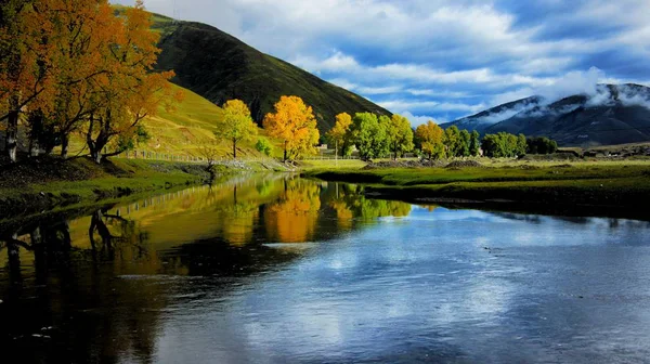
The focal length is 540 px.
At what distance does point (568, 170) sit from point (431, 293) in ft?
228

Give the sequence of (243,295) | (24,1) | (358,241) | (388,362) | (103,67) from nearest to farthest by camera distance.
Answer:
(388,362) → (243,295) → (358,241) → (24,1) → (103,67)

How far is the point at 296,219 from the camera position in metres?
38.8

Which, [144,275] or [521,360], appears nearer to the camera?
[521,360]

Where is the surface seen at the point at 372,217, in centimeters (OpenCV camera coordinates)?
(348, 260, 4016)

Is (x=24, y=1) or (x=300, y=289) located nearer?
(x=300, y=289)

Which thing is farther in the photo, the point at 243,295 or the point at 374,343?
the point at 243,295

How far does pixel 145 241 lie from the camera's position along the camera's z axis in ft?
92.3

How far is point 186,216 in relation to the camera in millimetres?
40562

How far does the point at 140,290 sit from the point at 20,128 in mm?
69620

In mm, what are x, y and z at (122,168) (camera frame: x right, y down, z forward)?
(-28976, -1942, 77875)

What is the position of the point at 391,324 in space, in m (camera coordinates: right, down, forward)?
(1.66, 3.55, 13.55)

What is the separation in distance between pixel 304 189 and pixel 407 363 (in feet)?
219

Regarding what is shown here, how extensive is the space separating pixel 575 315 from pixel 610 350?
102 inches

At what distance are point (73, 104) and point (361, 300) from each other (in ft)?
143

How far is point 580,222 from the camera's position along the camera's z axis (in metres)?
35.7

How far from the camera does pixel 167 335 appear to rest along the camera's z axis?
41.8 feet

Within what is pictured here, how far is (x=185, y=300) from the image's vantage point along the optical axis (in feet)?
52.3

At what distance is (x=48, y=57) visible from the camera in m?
40.6

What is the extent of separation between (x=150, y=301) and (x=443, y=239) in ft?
55.5

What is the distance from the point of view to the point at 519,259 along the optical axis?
2272 cm

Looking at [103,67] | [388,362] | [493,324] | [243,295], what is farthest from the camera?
[103,67]

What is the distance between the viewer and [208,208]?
47.2 meters
